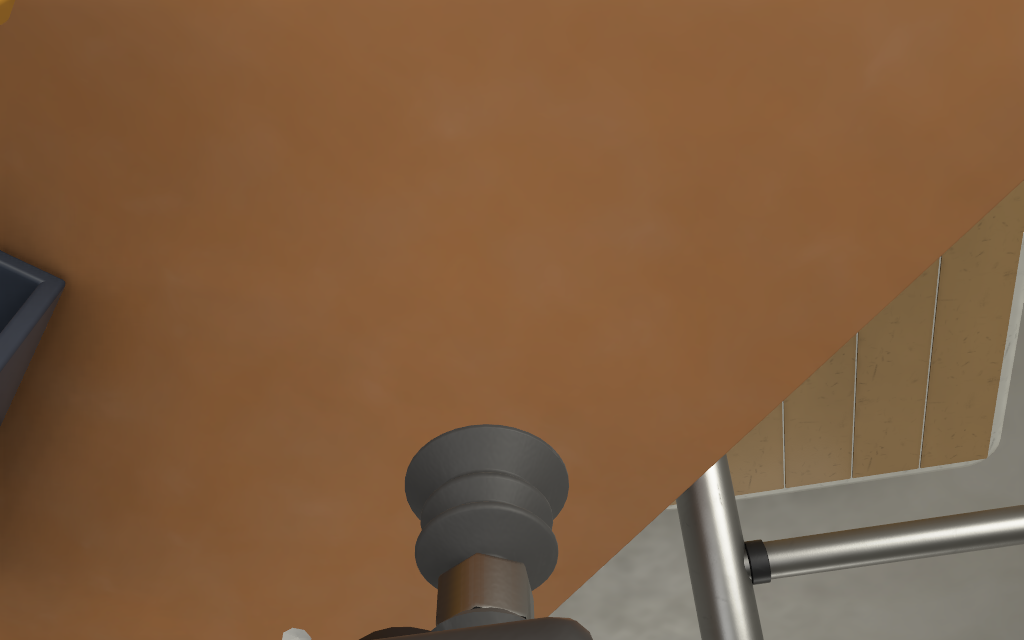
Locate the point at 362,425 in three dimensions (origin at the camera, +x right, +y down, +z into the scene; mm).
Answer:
(-68, 48, 400)

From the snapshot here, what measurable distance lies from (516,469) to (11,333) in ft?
0.87

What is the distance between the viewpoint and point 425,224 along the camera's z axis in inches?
13.47

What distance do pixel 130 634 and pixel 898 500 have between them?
4.414 feet

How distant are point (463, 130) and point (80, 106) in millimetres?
137

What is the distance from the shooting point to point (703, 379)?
15.33 inches

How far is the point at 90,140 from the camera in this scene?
320 mm

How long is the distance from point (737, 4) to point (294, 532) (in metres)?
0.32

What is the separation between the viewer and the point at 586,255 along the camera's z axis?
35.2 cm

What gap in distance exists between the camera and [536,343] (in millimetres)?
376

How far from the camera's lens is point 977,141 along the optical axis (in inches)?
12.89

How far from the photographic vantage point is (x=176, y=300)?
36.0 centimetres

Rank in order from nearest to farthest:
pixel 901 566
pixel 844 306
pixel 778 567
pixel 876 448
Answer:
1. pixel 844 306
2. pixel 778 567
3. pixel 876 448
4. pixel 901 566

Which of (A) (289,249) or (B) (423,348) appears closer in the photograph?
(A) (289,249)

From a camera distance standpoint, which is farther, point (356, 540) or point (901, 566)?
point (901, 566)

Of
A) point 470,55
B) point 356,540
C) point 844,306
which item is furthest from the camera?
point 356,540

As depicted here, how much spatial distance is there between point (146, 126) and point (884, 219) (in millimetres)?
283

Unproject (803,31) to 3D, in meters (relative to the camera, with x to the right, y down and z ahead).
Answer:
(0.101, -0.100, 0.303)

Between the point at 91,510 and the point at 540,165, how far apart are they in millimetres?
282

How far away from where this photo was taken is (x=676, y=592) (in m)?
1.62

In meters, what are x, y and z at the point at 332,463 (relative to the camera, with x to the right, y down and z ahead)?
(-0.085, 0.068, 0.413)

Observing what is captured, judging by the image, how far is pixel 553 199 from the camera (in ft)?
1.11

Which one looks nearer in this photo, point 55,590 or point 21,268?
point 21,268
